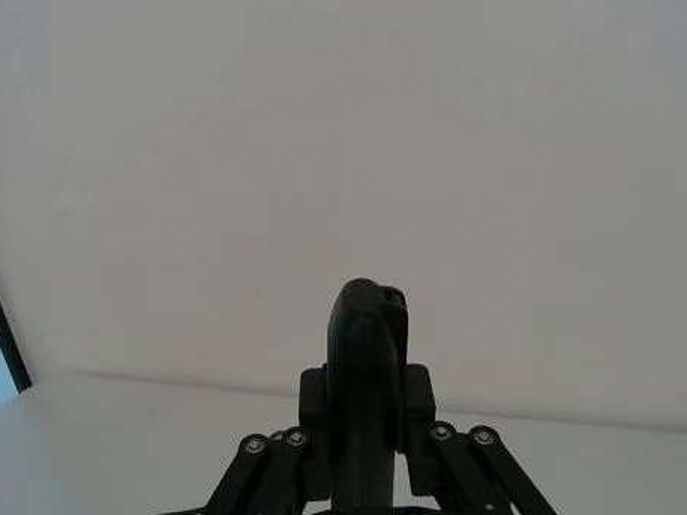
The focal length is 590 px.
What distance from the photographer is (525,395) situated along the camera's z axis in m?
0.610

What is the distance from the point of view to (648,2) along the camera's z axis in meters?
0.442

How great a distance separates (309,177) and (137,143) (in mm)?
203

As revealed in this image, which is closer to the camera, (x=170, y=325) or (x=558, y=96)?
(x=558, y=96)

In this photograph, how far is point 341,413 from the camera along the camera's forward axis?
0.155 meters

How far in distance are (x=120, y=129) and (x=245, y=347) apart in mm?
285

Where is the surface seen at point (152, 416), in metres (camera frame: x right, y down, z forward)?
(-0.231, 0.192, 0.707)

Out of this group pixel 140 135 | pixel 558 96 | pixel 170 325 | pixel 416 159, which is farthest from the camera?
pixel 170 325

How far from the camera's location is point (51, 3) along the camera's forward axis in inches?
24.06

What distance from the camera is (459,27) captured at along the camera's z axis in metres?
0.492

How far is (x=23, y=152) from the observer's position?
2.316 ft

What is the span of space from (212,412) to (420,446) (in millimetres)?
585

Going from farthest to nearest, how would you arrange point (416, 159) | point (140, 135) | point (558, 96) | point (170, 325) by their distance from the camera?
1. point (170, 325)
2. point (140, 135)
3. point (416, 159)
4. point (558, 96)

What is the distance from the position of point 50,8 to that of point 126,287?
323 millimetres

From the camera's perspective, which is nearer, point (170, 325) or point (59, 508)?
point (59, 508)

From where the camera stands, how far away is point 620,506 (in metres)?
0.486

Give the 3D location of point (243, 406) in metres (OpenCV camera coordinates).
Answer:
(-0.118, 0.176, 0.697)

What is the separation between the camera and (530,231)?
21.22 inches

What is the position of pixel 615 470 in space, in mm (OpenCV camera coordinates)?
(244, 191, 522)

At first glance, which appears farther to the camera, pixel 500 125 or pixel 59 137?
pixel 59 137

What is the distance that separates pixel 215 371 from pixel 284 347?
11.3cm

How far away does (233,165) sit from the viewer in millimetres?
613

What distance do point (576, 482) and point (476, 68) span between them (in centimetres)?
37.1
